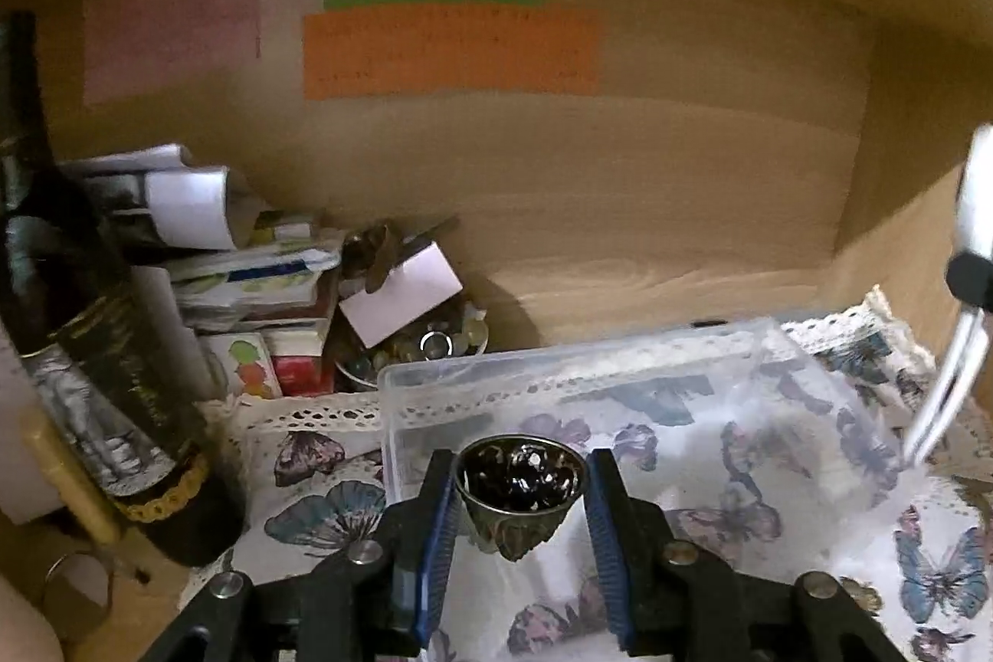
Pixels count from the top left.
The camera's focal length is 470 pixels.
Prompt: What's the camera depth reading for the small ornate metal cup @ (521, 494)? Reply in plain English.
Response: Seen from the camera, the small ornate metal cup @ (521, 494) lies at a depth of 12 centimeters.

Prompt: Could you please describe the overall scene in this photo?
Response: A gripper with dark fingers holds a small, dark, ornate cup over a clear plastic tray inside a wooden compartment. A dark bottle, a stack of books and papers, and a bowl of small items sit to the left and toward the back. Colored paper notes are attached to the back wall, and a white cable hangs on the right.

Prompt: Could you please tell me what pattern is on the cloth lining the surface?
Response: A butterfly print

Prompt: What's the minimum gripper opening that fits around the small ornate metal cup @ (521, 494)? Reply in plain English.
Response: In reality, the small ornate metal cup @ (521, 494) is 3 centimeters wide.

